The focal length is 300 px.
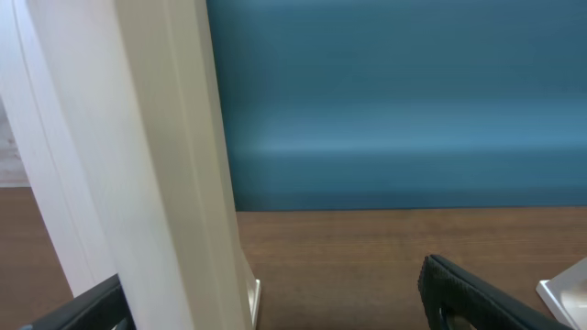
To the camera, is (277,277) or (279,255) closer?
(277,277)

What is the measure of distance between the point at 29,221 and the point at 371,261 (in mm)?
466

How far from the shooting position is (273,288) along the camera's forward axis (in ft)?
1.00

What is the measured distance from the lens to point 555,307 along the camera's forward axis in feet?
0.84

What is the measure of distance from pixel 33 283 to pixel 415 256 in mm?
424

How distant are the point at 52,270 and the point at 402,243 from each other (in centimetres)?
40.4

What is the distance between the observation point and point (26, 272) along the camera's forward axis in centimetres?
34.6

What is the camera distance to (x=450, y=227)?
35.4cm

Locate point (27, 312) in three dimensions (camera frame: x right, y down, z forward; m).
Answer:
(-0.268, 0.147, 0.304)

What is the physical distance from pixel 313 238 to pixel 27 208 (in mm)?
431

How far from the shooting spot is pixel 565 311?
251 millimetres

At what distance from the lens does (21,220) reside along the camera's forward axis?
0.42 m

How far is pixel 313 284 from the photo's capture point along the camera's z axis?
305mm

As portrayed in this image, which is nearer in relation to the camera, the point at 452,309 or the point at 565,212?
the point at 452,309

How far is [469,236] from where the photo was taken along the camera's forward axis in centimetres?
34.0

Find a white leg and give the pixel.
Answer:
(174, 165)

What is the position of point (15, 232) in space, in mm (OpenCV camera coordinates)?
(-374, 88, 403)

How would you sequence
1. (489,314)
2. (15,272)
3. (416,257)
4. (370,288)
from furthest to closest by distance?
(15,272) → (416,257) → (370,288) → (489,314)
